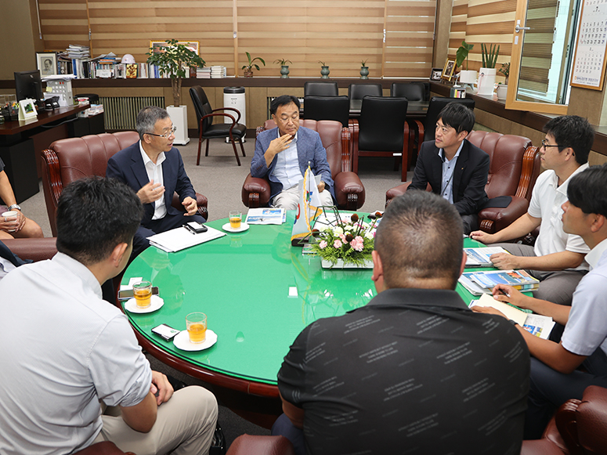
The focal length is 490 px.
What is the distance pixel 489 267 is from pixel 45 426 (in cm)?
186

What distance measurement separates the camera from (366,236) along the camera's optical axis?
2.27 m

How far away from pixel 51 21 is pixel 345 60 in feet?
16.4

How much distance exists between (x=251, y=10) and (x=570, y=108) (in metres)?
5.82

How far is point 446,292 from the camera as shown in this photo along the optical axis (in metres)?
1.02

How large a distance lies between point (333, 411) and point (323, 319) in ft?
0.62

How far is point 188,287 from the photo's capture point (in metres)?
2.03

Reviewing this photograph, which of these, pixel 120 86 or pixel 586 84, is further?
pixel 120 86

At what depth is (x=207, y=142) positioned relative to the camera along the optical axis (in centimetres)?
683

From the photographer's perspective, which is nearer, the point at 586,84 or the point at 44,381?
the point at 44,381

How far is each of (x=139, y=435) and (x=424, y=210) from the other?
105cm

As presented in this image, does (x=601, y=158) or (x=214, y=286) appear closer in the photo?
(x=214, y=286)

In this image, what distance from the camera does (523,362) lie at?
1.00 m

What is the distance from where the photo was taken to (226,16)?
806cm

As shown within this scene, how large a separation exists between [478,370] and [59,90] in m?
6.76

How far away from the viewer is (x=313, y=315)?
5.97 feet

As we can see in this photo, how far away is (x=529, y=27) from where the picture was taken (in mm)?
4189

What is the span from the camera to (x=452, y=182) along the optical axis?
3.34 meters

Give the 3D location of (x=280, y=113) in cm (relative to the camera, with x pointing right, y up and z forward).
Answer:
(-17, 82, 355)

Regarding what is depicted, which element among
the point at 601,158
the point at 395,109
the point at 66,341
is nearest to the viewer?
the point at 66,341

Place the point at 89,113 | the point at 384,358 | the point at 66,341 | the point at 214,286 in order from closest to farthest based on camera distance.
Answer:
the point at 384,358
the point at 66,341
the point at 214,286
the point at 89,113

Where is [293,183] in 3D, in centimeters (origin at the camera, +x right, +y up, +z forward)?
(-8, 33, 375)

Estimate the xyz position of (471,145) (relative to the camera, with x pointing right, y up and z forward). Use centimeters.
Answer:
(110, 54, 326)
